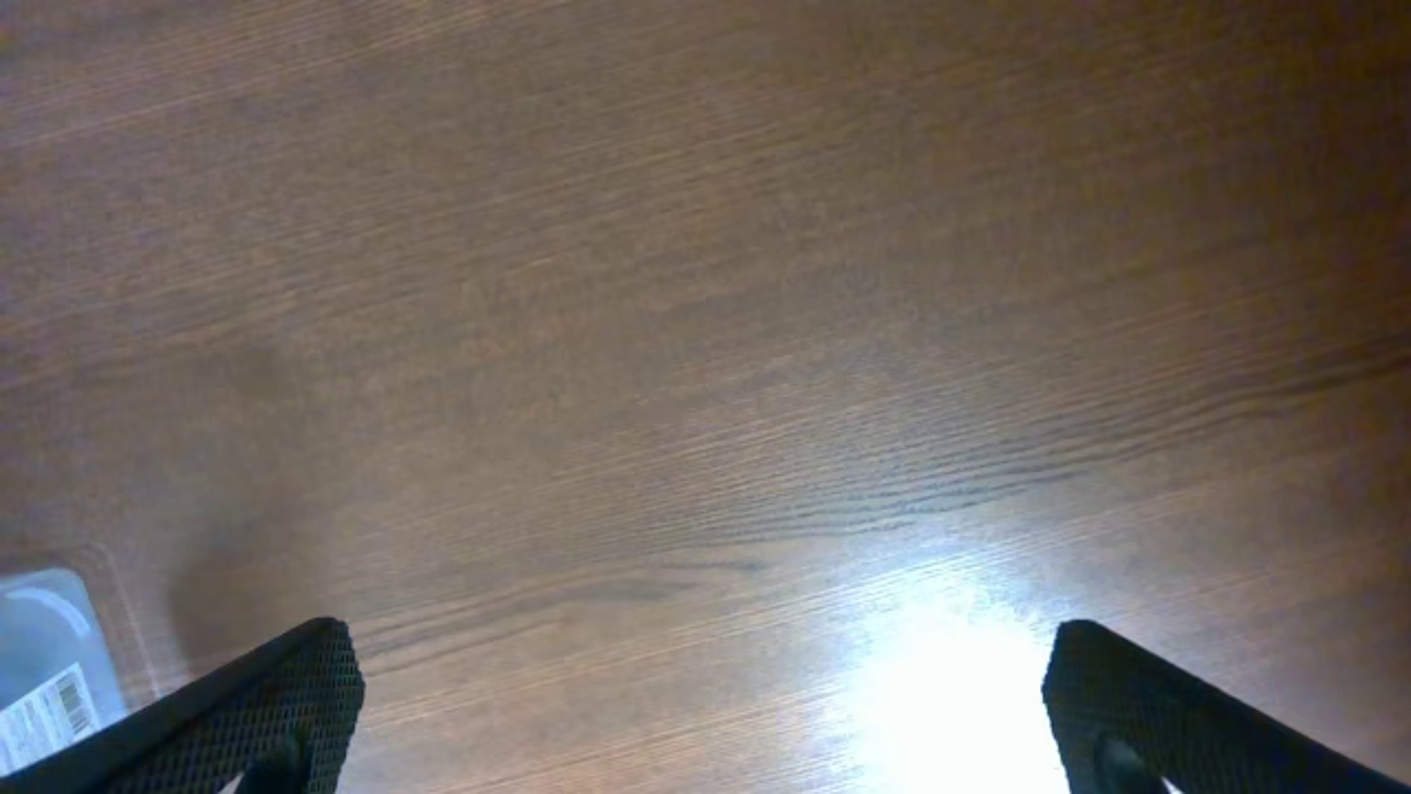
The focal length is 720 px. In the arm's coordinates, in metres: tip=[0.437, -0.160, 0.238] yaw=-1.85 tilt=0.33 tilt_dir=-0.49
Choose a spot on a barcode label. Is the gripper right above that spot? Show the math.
Barcode label: pixel (51, 717)
Spot straight below the gripper: (664, 412)
Error right in the image ≈ -0.257 m
Error up in the image ≈ -0.123 m
Image right, in the arm's axes = (cos(yaw), sin(yaw)) = (cos(-1.85), sin(-1.85)) = (-0.276, -0.961)
Image up, in the arm's axes = (-sin(yaw), cos(yaw)) = (0.961, -0.276)
Move = error right · image right + error up · image up = -0.257 · (-0.276, -0.961) + (-0.123) · (0.961, -0.276) = (-0.047, 0.281) m
Target = tip + move = (0.437, -0.160) + (-0.047, 0.281) = (0.390, 0.121) m
Distance to move = √((-0.047)² + 0.281²) = 0.285 m
Lined up (within 0.02 m)? 0.285 ≥ 0.02, so no
